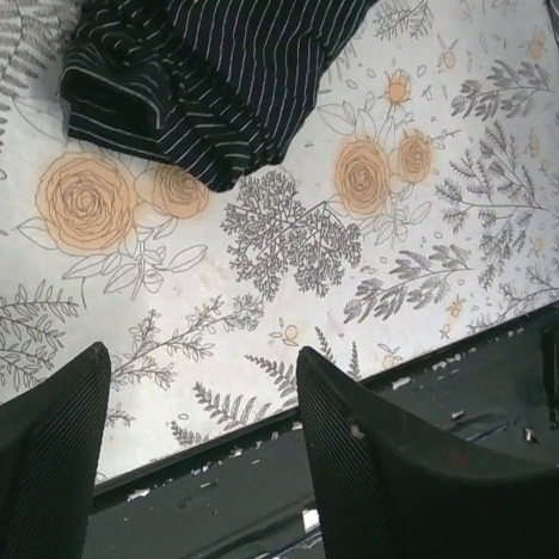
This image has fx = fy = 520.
How far is it from the fingertips to the cloth at (194, 72) in cm? Just the number. -> 10.9
